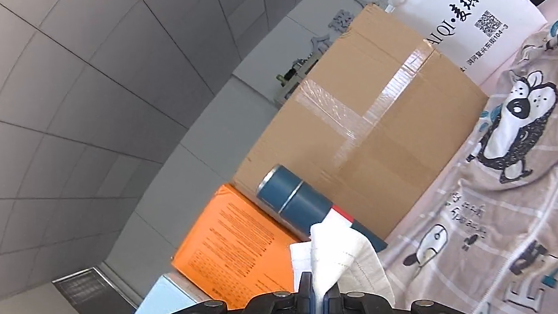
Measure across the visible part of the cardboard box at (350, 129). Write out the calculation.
True size ≈ 27.2 cm
Endpoints: (298, 87), (425, 189)
Size in the image = √((425 − 298)² + (189 − 87)²) = 163 px
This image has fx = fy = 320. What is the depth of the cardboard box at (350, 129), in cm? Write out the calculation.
Distance = focal length × true size / size in the image = 320 × 27.2 / 163 = 53.4 cm
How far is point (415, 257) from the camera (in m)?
0.334
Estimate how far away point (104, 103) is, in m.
2.083
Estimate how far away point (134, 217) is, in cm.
394.6
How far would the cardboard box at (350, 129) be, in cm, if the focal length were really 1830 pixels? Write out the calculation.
Distance = focal length × true size / size in the image = 1830 × 27.2 / 163 = 305.4 cm
